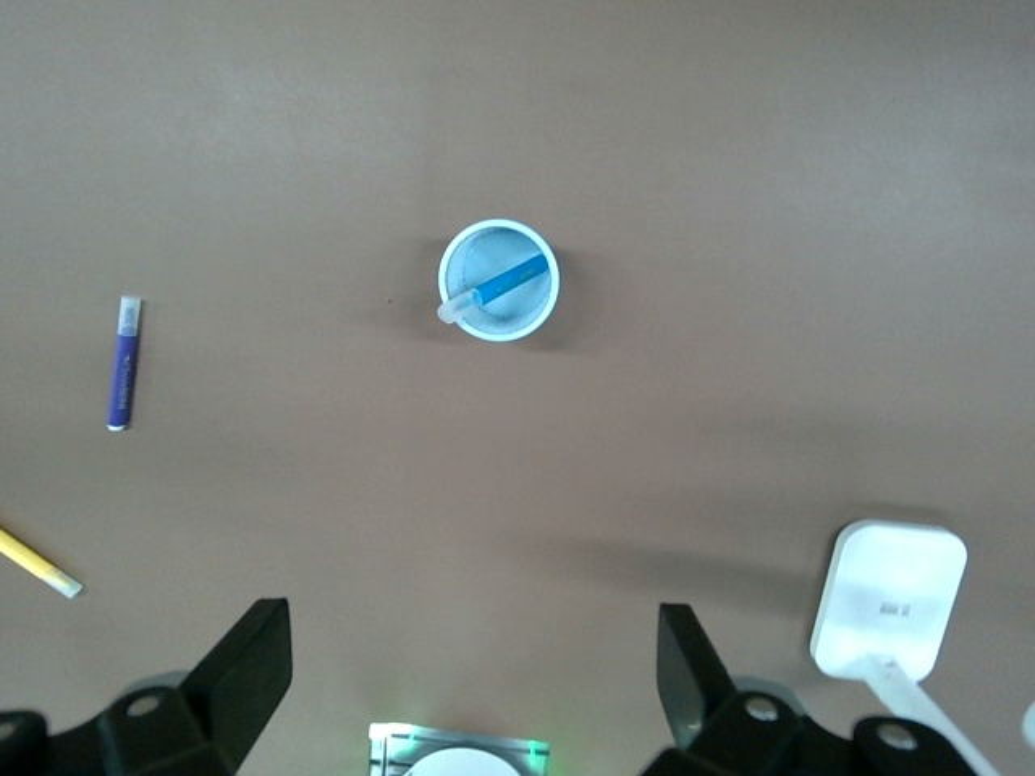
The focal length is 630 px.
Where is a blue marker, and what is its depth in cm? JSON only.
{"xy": [123, 372], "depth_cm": 58.9}
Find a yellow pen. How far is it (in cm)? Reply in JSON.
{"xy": [12, 548], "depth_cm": 64.0}
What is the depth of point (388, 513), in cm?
62.3
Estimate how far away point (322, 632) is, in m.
0.659
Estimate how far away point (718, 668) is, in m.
0.118
